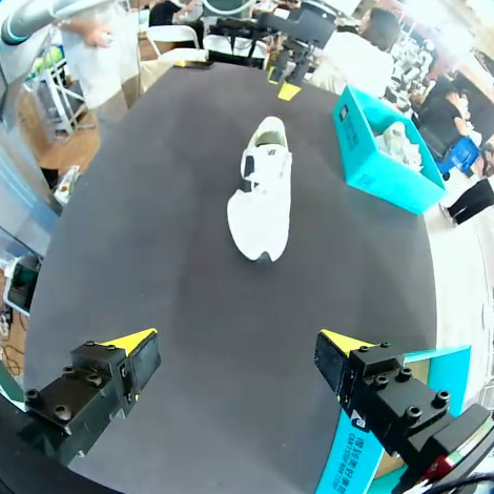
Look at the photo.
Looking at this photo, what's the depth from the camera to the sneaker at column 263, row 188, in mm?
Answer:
358 mm.
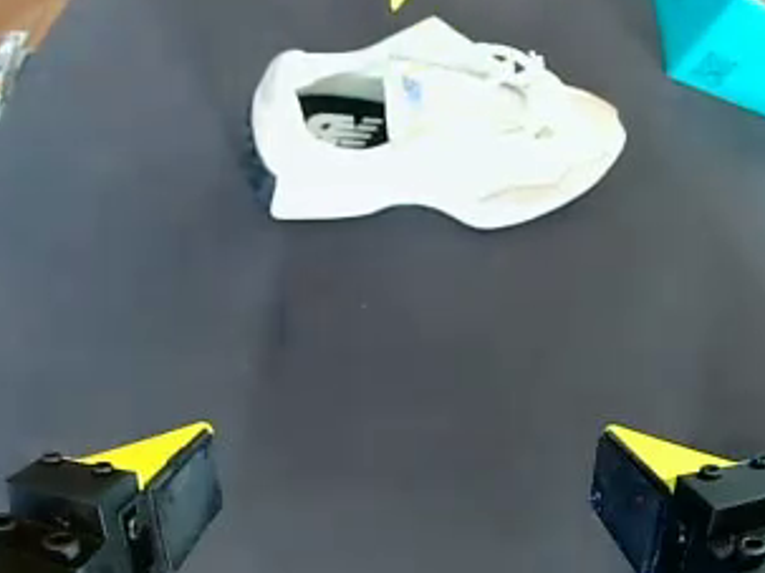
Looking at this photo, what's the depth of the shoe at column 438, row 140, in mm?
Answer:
317 mm.
